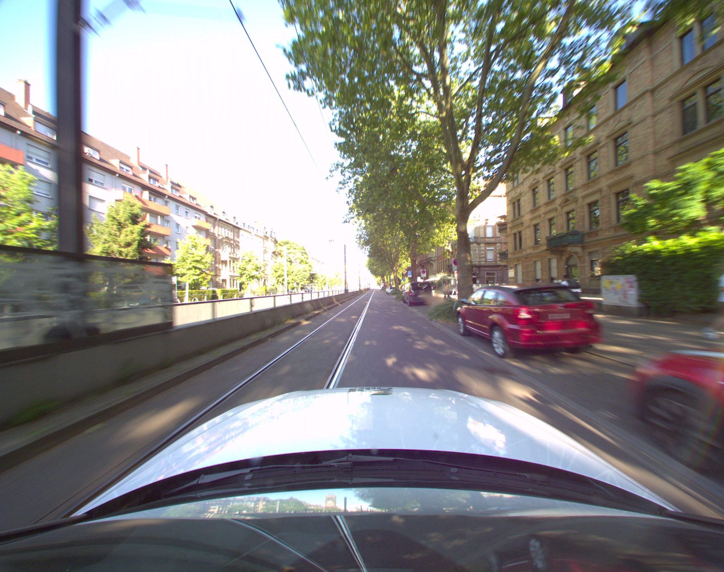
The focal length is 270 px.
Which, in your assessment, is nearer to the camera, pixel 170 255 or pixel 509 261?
pixel 509 261

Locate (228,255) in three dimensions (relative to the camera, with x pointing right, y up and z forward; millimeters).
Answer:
(-28898, 5998, 56319)

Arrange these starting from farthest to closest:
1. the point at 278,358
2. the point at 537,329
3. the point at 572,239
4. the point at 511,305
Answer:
the point at 572,239 > the point at 278,358 > the point at 511,305 > the point at 537,329

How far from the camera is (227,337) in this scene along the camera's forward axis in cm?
667

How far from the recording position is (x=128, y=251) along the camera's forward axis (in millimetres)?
27201

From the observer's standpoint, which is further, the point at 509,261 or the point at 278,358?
the point at 509,261

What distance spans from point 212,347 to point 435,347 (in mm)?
5488

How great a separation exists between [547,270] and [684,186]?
1890 centimetres

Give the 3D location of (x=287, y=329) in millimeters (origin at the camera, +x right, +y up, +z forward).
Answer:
(-3097, -1745, 10569)

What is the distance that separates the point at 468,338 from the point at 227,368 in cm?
667

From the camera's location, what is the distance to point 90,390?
138 inches

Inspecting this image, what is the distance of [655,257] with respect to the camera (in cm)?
910

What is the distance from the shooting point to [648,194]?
8.77 m

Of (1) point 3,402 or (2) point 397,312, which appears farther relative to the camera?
(2) point 397,312

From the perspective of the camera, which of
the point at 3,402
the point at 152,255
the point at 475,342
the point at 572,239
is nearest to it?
the point at 3,402

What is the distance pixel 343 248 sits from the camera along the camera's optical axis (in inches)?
1394

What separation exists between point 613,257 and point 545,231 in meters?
16.0

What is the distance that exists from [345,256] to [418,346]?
29.0m

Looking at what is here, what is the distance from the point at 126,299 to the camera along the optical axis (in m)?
4.06

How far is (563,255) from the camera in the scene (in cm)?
2276

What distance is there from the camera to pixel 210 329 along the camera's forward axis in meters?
6.48

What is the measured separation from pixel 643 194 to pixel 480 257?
126 ft

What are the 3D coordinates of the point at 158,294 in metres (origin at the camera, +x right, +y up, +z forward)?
(-3.58, -0.17, 4.65)
